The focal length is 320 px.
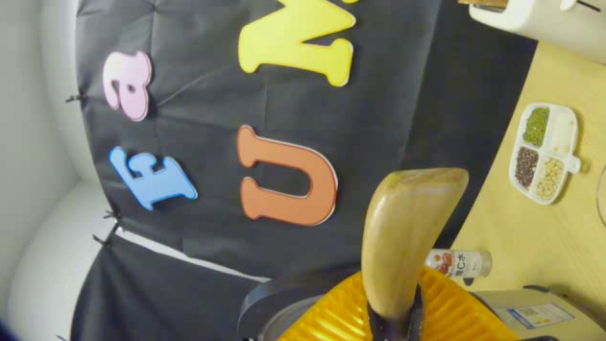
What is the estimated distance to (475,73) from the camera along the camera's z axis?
0.547m

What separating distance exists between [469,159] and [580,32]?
48.3 centimetres

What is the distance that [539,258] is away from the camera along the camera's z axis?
369 mm

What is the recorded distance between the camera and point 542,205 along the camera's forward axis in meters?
0.391

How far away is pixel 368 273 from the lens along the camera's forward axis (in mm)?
99

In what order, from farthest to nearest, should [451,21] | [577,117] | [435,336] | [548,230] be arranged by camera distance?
1. [451,21]
2. [548,230]
3. [577,117]
4. [435,336]

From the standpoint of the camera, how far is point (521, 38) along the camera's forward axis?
0.471 meters

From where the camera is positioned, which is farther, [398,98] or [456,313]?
[398,98]

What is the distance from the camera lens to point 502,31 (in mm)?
477

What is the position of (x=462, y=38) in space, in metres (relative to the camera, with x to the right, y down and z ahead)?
(0.315, -0.308, 0.517)

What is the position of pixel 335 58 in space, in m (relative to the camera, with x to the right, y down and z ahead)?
(0.063, -0.276, 0.631)

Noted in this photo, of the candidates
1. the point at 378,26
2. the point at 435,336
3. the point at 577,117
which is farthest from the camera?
the point at 378,26

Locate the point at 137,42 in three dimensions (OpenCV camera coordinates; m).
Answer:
(-0.511, -0.388, 0.738)

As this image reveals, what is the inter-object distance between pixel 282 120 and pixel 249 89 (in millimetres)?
121

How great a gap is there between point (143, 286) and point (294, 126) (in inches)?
34.47

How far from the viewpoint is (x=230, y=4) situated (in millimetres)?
632

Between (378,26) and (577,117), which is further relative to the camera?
(378,26)

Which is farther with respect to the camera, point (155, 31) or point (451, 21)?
point (155, 31)

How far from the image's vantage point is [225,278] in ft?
3.275

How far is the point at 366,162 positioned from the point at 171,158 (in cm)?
58.5

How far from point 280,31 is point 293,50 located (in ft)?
0.196

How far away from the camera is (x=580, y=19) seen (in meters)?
0.185

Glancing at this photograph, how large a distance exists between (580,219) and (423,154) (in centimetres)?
41.9
